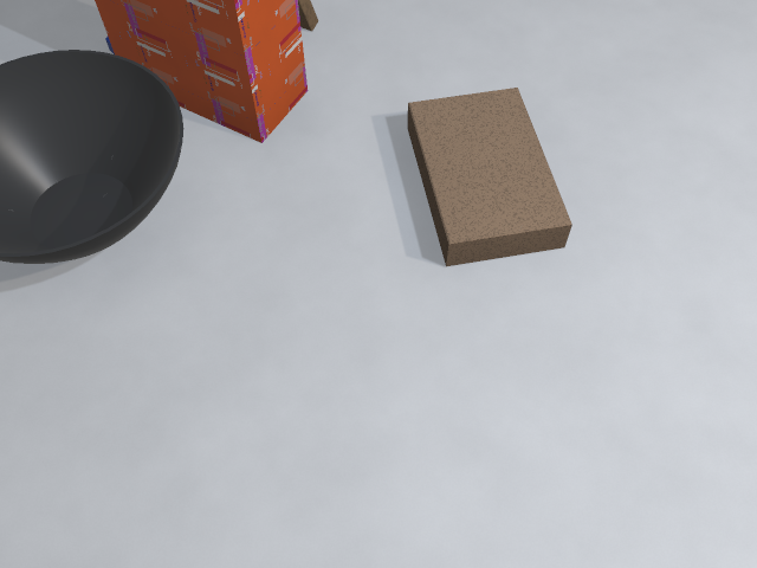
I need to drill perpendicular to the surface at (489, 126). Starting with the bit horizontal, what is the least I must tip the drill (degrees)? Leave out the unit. 90
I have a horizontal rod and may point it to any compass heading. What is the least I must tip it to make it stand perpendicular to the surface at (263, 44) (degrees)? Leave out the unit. 0
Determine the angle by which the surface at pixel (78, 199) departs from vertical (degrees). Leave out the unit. 90
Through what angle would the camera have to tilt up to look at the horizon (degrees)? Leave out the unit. 58
